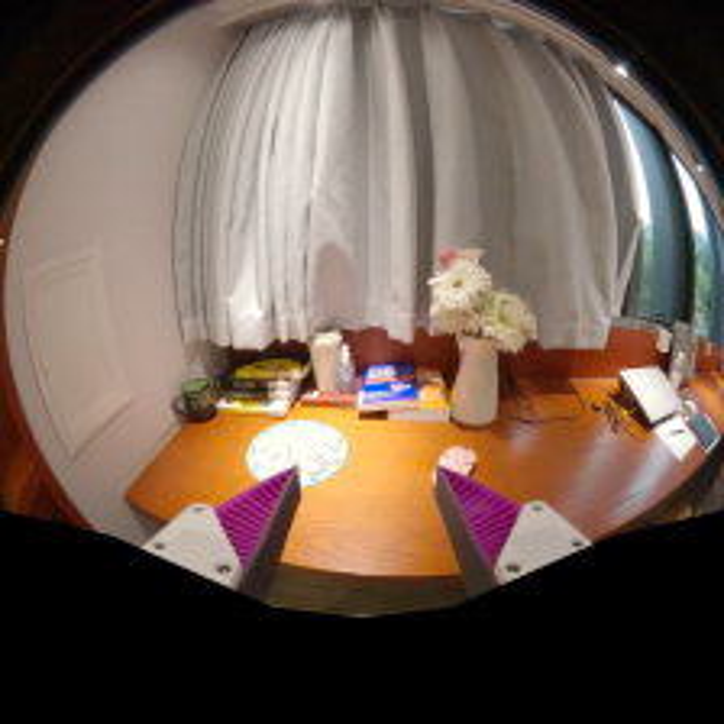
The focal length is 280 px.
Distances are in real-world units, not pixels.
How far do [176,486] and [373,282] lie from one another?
0.694m

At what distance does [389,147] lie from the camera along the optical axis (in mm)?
486

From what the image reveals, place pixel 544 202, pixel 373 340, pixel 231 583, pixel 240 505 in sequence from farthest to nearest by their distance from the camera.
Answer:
pixel 373 340, pixel 544 202, pixel 240 505, pixel 231 583

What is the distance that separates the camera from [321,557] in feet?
1.137

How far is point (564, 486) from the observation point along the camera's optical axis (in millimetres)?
407

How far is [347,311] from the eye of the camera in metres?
0.719

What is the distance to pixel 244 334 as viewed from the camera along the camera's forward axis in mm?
606

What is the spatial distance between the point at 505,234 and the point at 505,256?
0.064m

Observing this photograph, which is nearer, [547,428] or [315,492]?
[315,492]

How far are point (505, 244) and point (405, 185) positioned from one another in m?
0.335

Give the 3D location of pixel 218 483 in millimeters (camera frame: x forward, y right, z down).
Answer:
(477, -291, 246)

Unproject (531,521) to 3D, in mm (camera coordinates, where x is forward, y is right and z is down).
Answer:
(81, 65, 62)

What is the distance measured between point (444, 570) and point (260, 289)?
0.640 metres

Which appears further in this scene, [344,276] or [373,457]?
[344,276]

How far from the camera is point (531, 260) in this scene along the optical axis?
595mm

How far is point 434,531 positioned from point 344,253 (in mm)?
590

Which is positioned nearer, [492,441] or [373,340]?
[492,441]

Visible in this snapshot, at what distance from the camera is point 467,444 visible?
0.571 m

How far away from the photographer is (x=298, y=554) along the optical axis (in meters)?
0.350

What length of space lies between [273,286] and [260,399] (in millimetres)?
306

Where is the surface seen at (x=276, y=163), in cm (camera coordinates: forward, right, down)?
(49.0, -19.1, -43.8)

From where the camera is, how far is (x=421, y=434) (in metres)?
0.613

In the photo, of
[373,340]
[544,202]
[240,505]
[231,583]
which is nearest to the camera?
[231,583]
